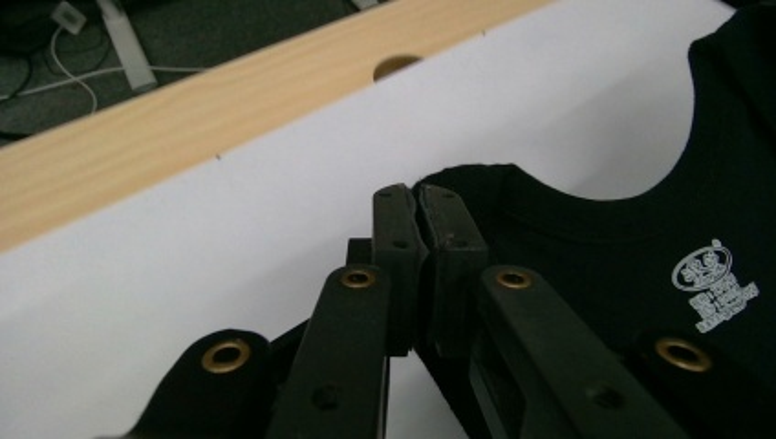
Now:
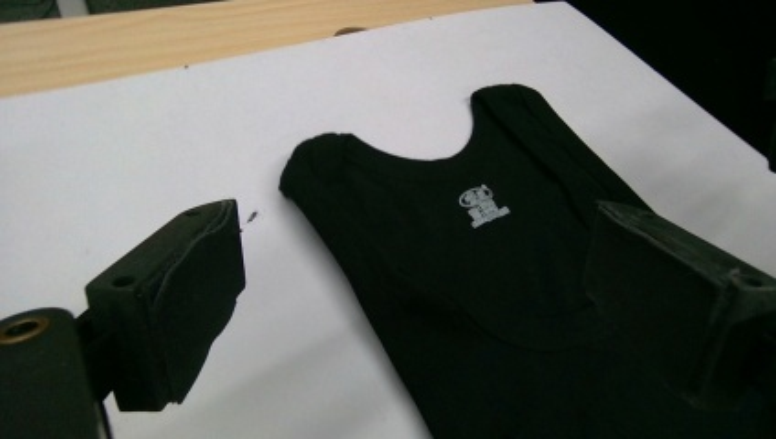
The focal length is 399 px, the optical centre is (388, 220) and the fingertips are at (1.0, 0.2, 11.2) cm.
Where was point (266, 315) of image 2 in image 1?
out of view
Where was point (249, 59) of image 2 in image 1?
[285, 134]
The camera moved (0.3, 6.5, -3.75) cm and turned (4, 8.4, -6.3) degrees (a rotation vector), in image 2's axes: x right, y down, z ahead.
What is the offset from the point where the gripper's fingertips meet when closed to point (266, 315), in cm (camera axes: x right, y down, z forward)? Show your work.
Same point in image 1: out of view, so can't triangulate
Depth by eye: about 17.8 cm
Right of the camera = (x - centre x) * depth / focal length = (266 - 388) * 17.8 / 399 = -5.4 cm
Down from the camera = (y - centre y) * depth / focal length = (315 - 220) * 17.8 / 399 = 4.2 cm
From the fingertips = (right, down, depth) - fingertips = (-5.4, 4.2, 17.8) - (1.0, 0.2, 11.2) = (-6.4, 4.0, 6.6) cm
Between the fingers? no
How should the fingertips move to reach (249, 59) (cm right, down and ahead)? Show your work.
Same point in image 1: (285, 134)
Lens distortion: small
With the camera's turn undone = (285, 134) rotated by (-4, -8.4, 6.3) degrees = (231, 145)
Parallax in y = 145 - 59 = 86 px
Pixels from centre = 145 - 220 = -75 px
Depth = (focal length * move down - pixels from centre * move ahead) / parallax = (399 * 6.5 - (-75) * (-3.75)) / 86 = (2593.5 - 281.25) / 86 = 2312.25 / 86 = 26.9 cm
Right of the camera = (x - centre x) * depth / focal length = (249 - 388) * 26.9 / 399 = -9.4 cm
Down from the camera = (y - centre y) * depth / focal length = (59 - 220) * 26.9 / 399 = -10.9 cm
From the fingertips = (right, down, depth) - fingertips = (-9.4, -10.9, 26.9) - (1.0, 0.2, 11.2) = (-10.4, -11.1, 15.7) cm
Between the fingers? no
